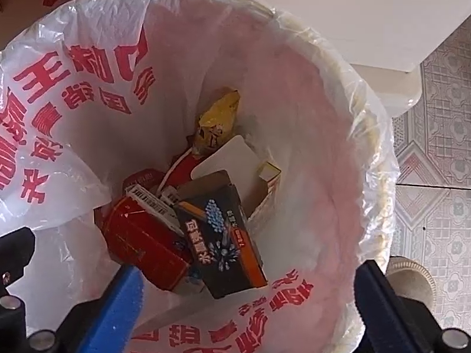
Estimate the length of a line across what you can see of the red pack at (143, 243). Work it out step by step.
Real span ≈ 8.6 cm
Endpoints: (108, 215), (183, 276)
Span in pixels = √((183 - 108)² + (276 - 215)²) = 97 px
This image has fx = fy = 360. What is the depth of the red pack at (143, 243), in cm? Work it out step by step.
Depth = focal length · real span / span in pixels = 360 · 8.6 / 97 = 31.9 cm
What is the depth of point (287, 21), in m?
0.173
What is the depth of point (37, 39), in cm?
17.6
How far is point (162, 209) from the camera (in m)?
0.327
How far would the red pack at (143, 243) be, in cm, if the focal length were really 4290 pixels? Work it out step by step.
Depth = focal length · real span / span in pixels = 4290 · 8.6 / 97 = 380.4 cm
